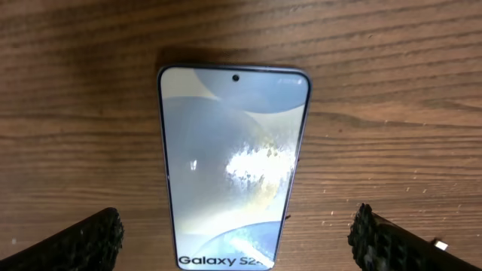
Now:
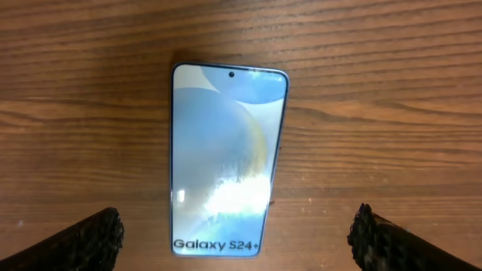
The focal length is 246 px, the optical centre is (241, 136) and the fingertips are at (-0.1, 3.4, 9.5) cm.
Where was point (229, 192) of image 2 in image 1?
[238, 207]
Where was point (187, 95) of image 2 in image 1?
[180, 105]
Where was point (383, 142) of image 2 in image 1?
[427, 149]
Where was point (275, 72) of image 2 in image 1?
[293, 73]
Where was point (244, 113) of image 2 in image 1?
[252, 125]
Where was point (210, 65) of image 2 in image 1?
[207, 67]
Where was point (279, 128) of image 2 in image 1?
[297, 140]
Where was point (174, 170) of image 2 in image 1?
[171, 186]
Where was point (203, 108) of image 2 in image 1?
[201, 120]
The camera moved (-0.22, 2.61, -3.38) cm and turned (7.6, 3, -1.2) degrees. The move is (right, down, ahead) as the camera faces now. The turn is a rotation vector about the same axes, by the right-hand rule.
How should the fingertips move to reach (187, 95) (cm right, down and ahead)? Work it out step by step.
Same point in image 1: (180, 105)
Lens distortion: small
With the camera's turn undone = (180, 105) rotated by (-7.6, -3, 1.2) degrees = (167, 136)
Disparity in y = 136 - 95 = 41 px
Pixels from centre = 136 - 136 = 0 px
Depth = (focal length × move down - pixels from centre × move ahead) / disparity = (246 × 2.61 - 0 × (-3.38)) / 41 = (642.06 - 0) / 41 = 642.06 / 41 = 15.7 cm
Right of the camera = (x - centre x) × depth / focal length = (187 - 241) × 15.7 / 246 = -3.4 cm
Down from the camera = (y - centre y) × depth / focal length = (95 - 136) × 15.7 / 246 = -2.6 cm
From the fingertips = (right, down, depth) - fingertips = (-3.4, -2.6, 15.7) - (-0.1, 3.4, 9.5) = (-3.3, -6.0, 6.2) cm
Would the fingertips close on that exact spot? no
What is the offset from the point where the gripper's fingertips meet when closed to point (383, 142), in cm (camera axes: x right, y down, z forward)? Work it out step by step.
Same point in image 1: (427, 149)
Lens distortion: small
With the camera's turn undone = (427, 149) rotated by (-7.6, -3, 1.2) degrees = (410, 185)
Disparity in y = 185 - 142 = 43 px
Pixels from centre = 185 - 136 = 49 px
Depth = (focal length × move down - pixels from centre × move ahead) / disparity = (246 × 2.61 - 49 × (-3.38)) / 43 = (642.06 - (-165.62)) / 43 = 807.68 / 43 = 18.8 cm
Right of the camera ≈ 11.0 cm
Down from the camera ≈ 0.5 cm
From the fingertips = (right, down, depth) - fingertips = (11.0, 0.5, 18.8) - (-0.1, 3.4, 9.5) = (11.1, -2.9, 9.3) cm
Would the fingertips close on that exact spot? no
